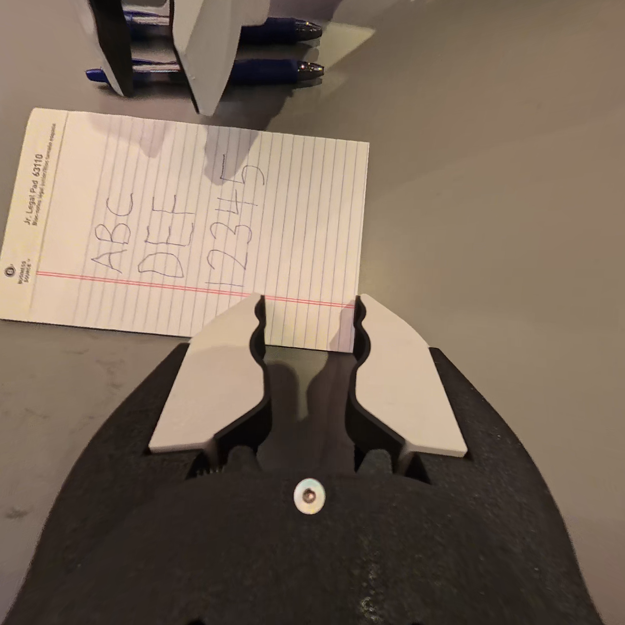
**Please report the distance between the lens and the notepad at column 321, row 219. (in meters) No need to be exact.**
About 0.16 m.

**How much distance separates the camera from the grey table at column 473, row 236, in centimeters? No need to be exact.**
Somewhere near 16 cm.

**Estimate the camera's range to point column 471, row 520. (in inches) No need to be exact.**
The camera is 2 in from point column 471, row 520.

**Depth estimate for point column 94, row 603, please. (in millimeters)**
Point column 94, row 603 sits about 37 mm away.

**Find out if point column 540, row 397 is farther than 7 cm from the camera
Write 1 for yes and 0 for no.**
1

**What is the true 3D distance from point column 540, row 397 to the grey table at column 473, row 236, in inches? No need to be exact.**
Somewhere around 4 in.

